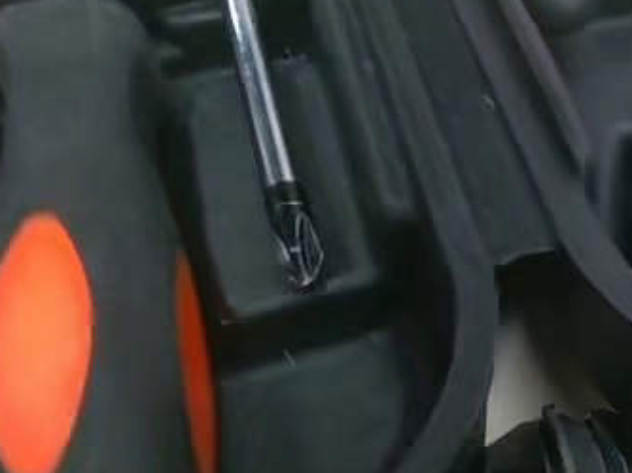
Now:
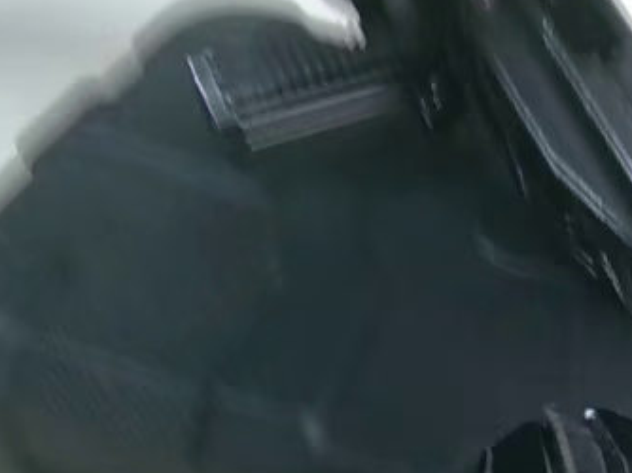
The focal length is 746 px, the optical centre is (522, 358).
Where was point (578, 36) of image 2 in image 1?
out of view
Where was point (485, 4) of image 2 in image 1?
out of view
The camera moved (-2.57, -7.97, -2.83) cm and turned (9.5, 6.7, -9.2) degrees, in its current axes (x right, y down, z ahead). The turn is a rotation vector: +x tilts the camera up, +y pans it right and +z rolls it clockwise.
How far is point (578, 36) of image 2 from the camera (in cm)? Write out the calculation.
Same point in image 1: out of view, so can't triangulate
Estimated depth ≈ 12.5 cm
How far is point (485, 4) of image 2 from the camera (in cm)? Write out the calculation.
Same point in image 1: out of view, so can't triangulate
Estimated depth ≈ 12.3 cm
